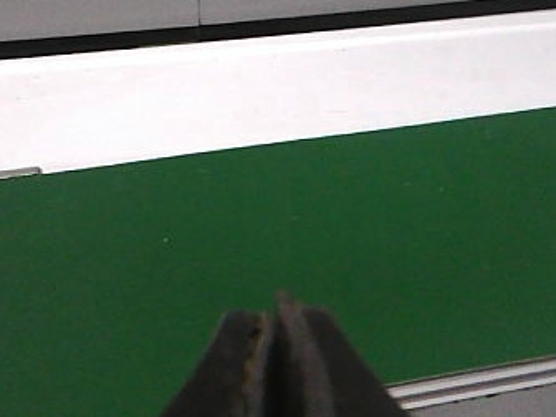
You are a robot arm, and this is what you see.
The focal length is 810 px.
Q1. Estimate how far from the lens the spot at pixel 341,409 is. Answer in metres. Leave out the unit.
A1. 0.088

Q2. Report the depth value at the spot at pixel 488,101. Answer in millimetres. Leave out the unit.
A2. 564

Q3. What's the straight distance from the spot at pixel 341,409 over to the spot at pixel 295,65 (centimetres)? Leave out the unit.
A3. 51.2

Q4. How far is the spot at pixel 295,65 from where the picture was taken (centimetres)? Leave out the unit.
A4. 58.5

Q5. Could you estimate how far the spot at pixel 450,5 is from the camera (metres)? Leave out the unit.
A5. 0.627

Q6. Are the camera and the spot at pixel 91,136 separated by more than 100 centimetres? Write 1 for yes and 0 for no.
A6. 0

